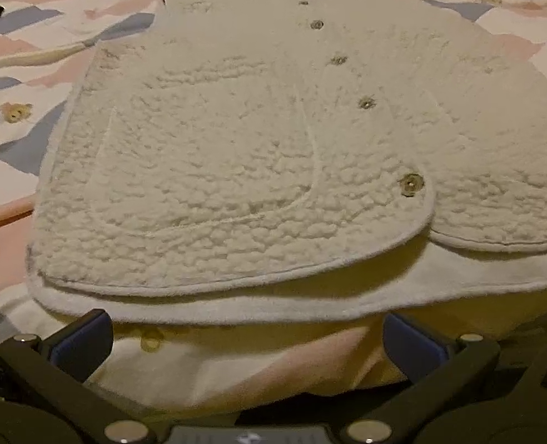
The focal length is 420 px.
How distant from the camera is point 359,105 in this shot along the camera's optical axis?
1.011 feet

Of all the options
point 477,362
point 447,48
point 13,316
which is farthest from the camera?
point 447,48

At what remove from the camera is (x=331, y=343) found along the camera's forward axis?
0.225 meters

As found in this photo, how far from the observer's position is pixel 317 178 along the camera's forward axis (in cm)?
24.5

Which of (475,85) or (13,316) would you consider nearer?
(13,316)

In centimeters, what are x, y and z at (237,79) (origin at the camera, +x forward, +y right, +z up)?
(33.9, -3.0, 12.2)

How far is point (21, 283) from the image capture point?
22.1 centimetres

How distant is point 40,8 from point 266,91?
1.898ft

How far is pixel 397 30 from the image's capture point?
1.337 ft

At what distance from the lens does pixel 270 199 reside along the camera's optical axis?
23.5 cm

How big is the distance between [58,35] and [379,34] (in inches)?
18.13

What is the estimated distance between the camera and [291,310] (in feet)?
0.708

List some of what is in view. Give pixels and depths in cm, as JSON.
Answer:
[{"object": "cream fleece vest", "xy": [257, 148], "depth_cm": 26.6}]

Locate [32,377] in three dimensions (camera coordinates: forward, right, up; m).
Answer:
(0.072, -0.050, -0.033)

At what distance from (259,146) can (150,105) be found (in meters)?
0.110

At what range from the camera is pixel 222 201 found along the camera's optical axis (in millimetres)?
235

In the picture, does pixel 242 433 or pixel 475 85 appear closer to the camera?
pixel 242 433

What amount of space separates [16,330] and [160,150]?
0.503ft
